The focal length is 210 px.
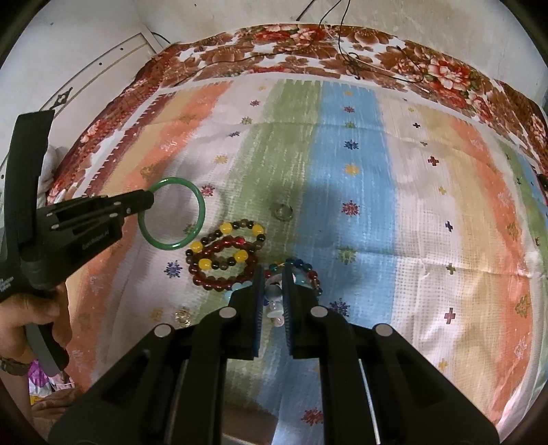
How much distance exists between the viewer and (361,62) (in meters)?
0.467

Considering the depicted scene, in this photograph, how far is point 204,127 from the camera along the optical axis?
357 mm

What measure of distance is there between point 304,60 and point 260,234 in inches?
22.02

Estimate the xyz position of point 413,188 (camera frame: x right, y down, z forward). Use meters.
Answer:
(0.192, -0.046, 0.240)

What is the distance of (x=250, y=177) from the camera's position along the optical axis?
28.2 centimetres

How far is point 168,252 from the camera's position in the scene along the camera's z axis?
0.238 meters

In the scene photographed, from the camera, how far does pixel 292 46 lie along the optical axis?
1.740 ft

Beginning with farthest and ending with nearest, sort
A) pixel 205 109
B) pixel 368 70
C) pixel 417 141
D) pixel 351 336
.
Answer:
pixel 368 70 > pixel 205 109 > pixel 417 141 > pixel 351 336

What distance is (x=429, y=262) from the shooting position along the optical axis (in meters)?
0.193

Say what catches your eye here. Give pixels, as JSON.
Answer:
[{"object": "pale bead strand", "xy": [276, 308]}, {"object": "silver ring", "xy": [283, 211]}, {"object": "red-and-yellow bracelets", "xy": [226, 253]}]

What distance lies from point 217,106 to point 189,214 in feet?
0.881

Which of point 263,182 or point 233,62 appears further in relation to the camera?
point 233,62

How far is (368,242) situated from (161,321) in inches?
9.97

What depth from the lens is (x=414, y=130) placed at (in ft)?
0.999

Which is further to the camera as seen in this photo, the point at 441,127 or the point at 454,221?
the point at 441,127

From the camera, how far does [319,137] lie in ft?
1.010

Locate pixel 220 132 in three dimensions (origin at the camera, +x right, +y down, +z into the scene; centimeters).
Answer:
(-9.6, -15.8, 34.2)

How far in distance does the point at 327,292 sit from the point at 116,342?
0.270 meters
